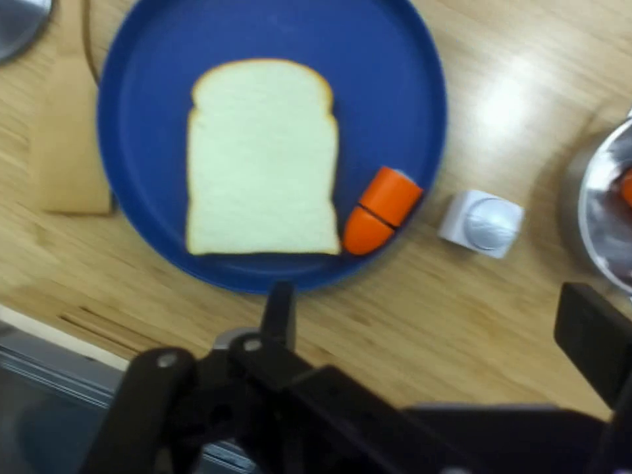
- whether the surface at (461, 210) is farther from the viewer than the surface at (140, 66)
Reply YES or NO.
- NO
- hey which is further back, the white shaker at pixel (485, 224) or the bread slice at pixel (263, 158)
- The bread slice
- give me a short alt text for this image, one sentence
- A robot gripper's view of a wooden table with food on a plate and a metal container off to the side.
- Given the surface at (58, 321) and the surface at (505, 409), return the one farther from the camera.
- The surface at (58, 321)
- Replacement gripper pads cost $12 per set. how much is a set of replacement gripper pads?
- $12 per set
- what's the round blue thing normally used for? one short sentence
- It's a plate, used for serving or holding food.
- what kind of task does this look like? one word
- Cooking
